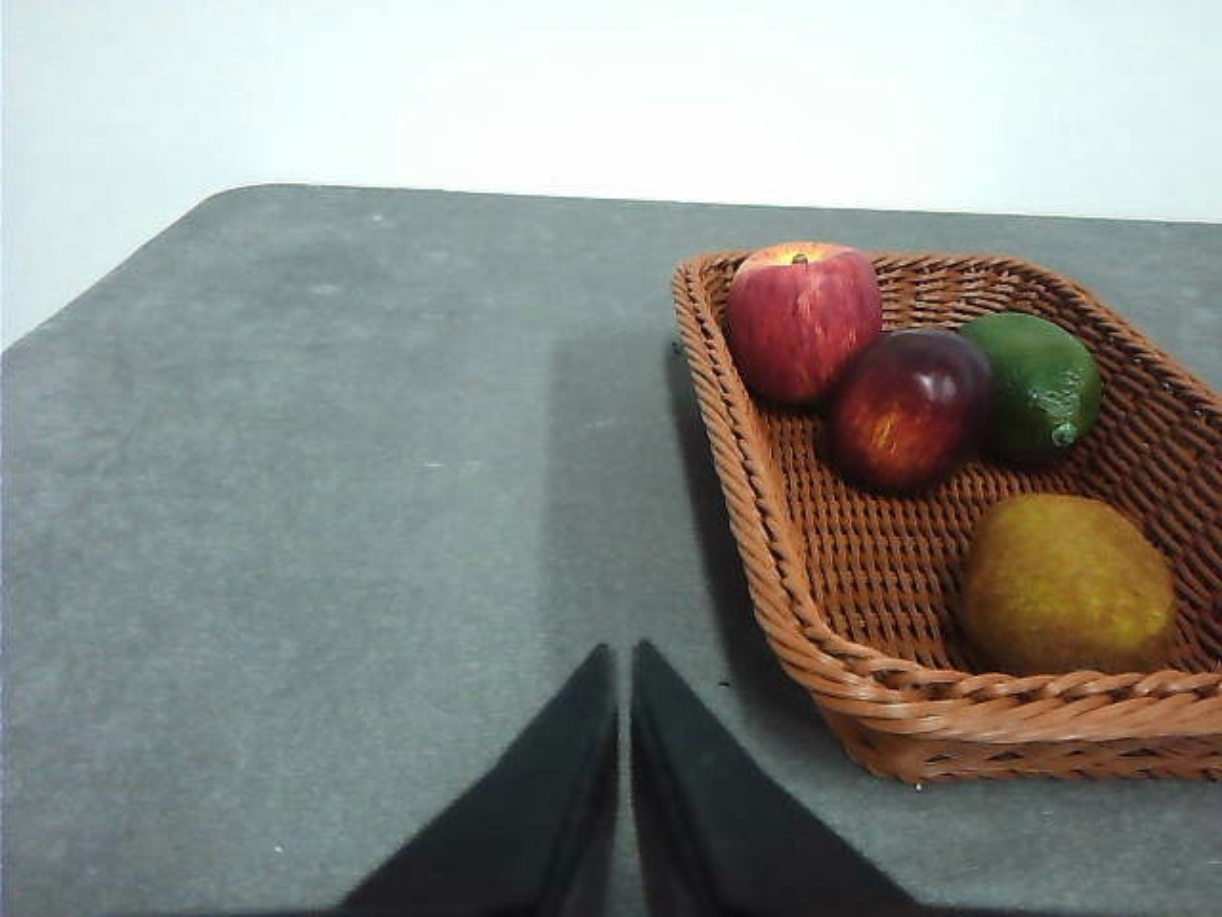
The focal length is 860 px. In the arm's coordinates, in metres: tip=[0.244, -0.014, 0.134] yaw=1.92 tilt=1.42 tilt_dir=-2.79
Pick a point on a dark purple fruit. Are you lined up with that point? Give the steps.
Dark purple fruit: at (905, 405)
Where the gripper would land, going straight down: below the picture
Gap right in the picture ≈ 0.104 m
Gap up in the picture ≈ 0.197 m
Picture right, in the arm's axes = (cos(yaw), sin(yaw)) = (cos(1.92), sin(1.92)) = (-0.342, 0.940)
Picture up, in the arm's axes = (-sin(yaw), cos(yaw)) = (-0.940, -0.342)
Move = gap right · picture right + gap up · picture up = 0.104 · (-0.342, 0.940) + 0.197 · (-0.940, -0.342) = (-0.221, 0.030) m
Goal = tip + move = (0.244, -0.014) + (-0.221, 0.030) = (0.023, 0.016) m
Length of the move = √((-0.221)² + 0.030²) = 0.223 m
Lined up (within 0.02 m)? 0.223 ≥ 0.02, so no
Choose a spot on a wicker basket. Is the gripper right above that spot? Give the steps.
Wicker basket: at (804, 629)
Where the gripper would land, going straight down: below the picture
Gap right in the picture ≈ 0.043 m
Gap up in the picture ≈ 0.069 m
Picture right, in the arm's axes = (cos(yaw), sin(yaw)) = (cos(1.92), sin(1.92)) = (-0.342, 0.940)
Picture up, in the arm's axes = (-sin(yaw), cos(yaw)) = (-0.940, -0.342)
Move = gap right · picture right + gap up · picture up = 0.043 · (-0.342, 0.940) + 0.069 · (-0.940, -0.342) = (-0.080, 0.017) m
Goal = tip + move = (0.244, -0.014) + (-0.080, 0.017) = (0.164, 0.003) m
Length of the move = √((-0.080)² + 0.017²) = 0.082 m
Lined up (within 0.02 m)? 0.082 ≥ 0.02, so no
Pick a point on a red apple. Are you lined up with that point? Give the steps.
Red apple: at (804, 316)
Where the gripper would land, going straight down: below the picture
Gap right in the picture ≈ 0.075 m
Gap up in the picture ≈ 0.255 m
Picture right, in the arm's axes = (cos(yaw), sin(yaw)) = (cos(1.92), sin(1.92)) = (-0.342, 0.940)
Picture up, in the arm's axes = (-sin(yaw), cos(yaw)) = (-0.940, -0.342)
Move = gap right · picture right + gap up · picture up = 0.075 · (-0.342, 0.940) + 0.255 · (-0.940, -0.342) = (-0.265, -0.017) m
Goal = tip + move = (0.244, -0.014) + (-0.265, -0.017) = (-0.021, -0.031) m
Length of the move = √((-0.265)² + (-0.017)²) = 0.266 m
Lined up (within 0.02 m)? 0.266 ≥ 0.02, so no
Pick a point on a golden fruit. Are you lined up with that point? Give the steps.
Golden fruit: at (1064, 585)
Where the gripper would land, going straight down: below the picture
Gap right in the picture ≈ 0.122 m
Gap up in the picture ≈ 0.102 m
Picture right, in the arm's axes = (cos(yaw), sin(yaw)) = (cos(1.92), sin(1.92)) = (-0.342, 0.940)
Picture up, in the arm's axes = (-sin(yaw), cos(yaw)) = (-0.940, -0.342)
Move = gap right · picture right + gap up · picture up = 0.122 · (-0.342, 0.940) + 0.102 · (-0.940, -0.342) = (-0.138, 0.080) m
Goal = tip + move = (0.244, -0.014) + (-0.138, 0.080) = (0.106, 0.066) m
Length of the move = √((-0.138)² + 0.080²) = 0.160 m
Lined up (within 0.02 m)? 0.160 ≥ 0.02, so no
